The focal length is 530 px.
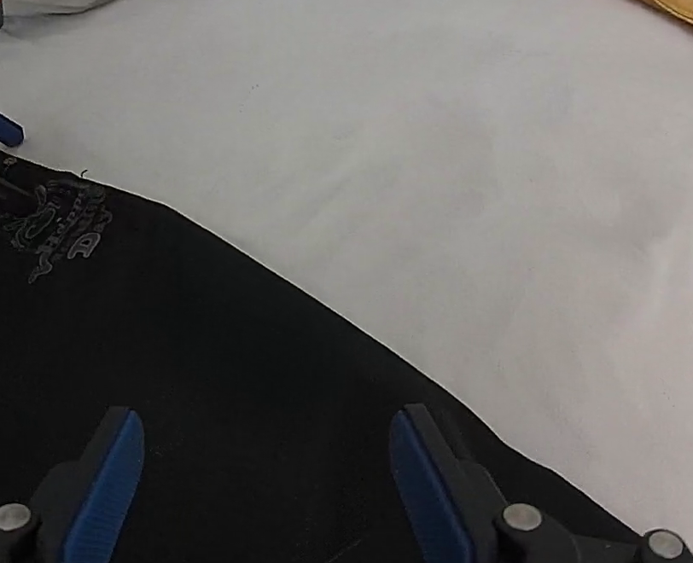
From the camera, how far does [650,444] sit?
0.23 meters

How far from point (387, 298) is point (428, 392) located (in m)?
0.07

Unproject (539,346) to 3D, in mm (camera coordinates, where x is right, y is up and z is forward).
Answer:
(103, -34, 264)

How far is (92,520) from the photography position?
0.252ft

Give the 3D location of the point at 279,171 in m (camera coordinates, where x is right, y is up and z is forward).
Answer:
(-0.043, 0.072, 0.337)

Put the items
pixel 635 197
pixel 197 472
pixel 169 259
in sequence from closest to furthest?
pixel 197 472
pixel 169 259
pixel 635 197

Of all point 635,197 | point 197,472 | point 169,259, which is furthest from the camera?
point 635,197

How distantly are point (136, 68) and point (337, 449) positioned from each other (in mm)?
381

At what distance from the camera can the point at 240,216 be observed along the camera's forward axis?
1.031 ft

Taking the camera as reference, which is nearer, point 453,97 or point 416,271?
point 416,271

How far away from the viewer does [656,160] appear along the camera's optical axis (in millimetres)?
360

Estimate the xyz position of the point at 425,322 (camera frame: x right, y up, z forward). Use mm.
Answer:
(41, -21, 273)

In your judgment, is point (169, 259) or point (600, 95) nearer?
point (169, 259)

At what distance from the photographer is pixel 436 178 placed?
336 millimetres

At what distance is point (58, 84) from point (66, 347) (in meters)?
0.30

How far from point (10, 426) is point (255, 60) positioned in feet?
1.15

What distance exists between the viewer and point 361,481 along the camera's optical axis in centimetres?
20.0

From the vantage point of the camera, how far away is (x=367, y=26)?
462 mm

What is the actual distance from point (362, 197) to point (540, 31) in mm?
323

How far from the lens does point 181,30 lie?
0.46 meters

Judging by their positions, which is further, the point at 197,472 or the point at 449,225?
the point at 449,225

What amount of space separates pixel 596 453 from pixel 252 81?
36.1 cm

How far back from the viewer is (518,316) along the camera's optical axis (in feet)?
0.90
